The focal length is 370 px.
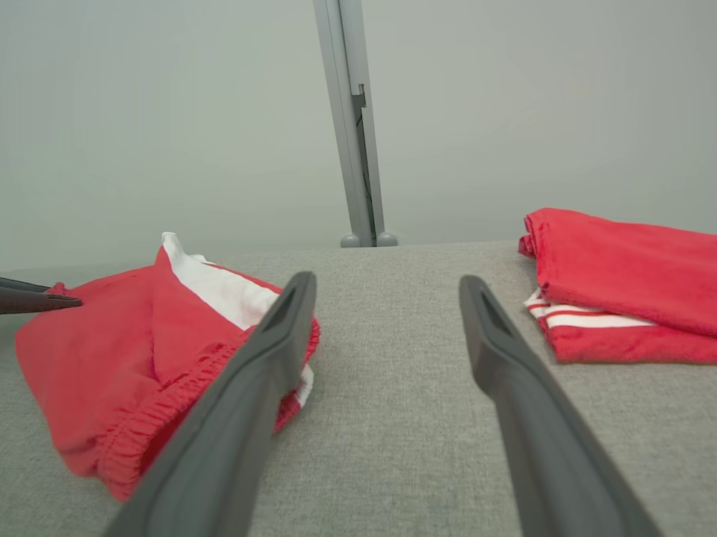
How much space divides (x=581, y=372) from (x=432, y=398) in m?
0.091

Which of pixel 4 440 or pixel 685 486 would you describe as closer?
pixel 685 486

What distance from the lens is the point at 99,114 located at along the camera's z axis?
2.174ft

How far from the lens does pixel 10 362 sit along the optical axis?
29.2 cm

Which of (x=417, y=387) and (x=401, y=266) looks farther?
(x=401, y=266)

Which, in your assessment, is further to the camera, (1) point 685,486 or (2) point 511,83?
(2) point 511,83

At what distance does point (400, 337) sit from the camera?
0.826 ft

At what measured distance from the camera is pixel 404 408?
0.202 meters

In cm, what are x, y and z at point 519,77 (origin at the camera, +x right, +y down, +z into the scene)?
(24.1, -28.9, 52.1)

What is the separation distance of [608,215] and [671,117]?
0.568ft

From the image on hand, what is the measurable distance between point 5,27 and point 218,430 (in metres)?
0.892

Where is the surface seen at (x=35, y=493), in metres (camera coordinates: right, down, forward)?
(-0.164, 0.115, 0.191)

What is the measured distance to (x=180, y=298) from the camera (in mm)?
317

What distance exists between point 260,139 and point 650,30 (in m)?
0.616

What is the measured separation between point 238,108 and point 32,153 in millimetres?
443

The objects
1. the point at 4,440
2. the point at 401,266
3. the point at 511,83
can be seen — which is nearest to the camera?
the point at 4,440

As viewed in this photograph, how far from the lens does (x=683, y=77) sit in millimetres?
476

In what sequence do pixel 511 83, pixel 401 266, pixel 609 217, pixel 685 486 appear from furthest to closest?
pixel 609 217 → pixel 511 83 → pixel 401 266 → pixel 685 486

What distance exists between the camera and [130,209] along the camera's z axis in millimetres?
757

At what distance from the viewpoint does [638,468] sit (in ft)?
0.511

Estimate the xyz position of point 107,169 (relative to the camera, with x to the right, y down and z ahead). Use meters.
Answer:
(-0.475, -0.189, 0.719)

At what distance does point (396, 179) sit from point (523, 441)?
0.605 metres

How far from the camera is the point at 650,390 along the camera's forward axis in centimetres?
18.7
